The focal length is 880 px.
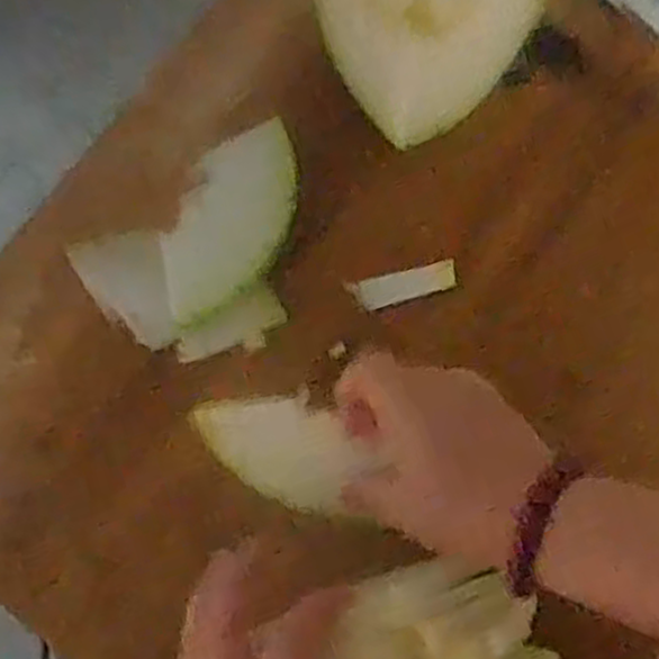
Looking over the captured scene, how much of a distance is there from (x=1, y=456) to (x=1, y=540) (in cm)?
4.6

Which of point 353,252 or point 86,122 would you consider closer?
point 353,252

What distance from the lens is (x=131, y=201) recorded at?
0.527 metres

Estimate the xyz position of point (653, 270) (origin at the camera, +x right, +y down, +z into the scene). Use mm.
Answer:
(186, -34, 493)

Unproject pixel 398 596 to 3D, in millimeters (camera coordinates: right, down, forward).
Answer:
(32, 121, 402)

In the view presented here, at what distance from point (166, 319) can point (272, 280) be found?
0.211 feet

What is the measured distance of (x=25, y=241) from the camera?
532 mm

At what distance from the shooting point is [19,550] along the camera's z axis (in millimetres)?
495

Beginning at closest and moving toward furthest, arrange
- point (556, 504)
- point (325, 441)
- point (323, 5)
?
point (556, 504) < point (325, 441) < point (323, 5)

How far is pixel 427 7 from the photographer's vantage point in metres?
0.472

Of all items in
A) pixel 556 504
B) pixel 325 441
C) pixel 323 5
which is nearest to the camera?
pixel 556 504

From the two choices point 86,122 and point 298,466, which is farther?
point 86,122

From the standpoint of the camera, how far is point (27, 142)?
571 millimetres

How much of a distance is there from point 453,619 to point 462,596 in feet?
0.035

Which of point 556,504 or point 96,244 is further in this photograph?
point 96,244

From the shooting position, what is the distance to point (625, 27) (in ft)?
1.772

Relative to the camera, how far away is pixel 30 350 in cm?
51.8

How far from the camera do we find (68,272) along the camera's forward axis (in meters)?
0.525

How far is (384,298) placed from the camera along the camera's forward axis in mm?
504

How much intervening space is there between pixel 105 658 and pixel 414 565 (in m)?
0.190

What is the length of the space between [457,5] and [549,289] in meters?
0.165

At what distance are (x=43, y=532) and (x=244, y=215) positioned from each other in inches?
8.21

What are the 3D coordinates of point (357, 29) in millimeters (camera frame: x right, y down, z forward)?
(16, -171, 501)
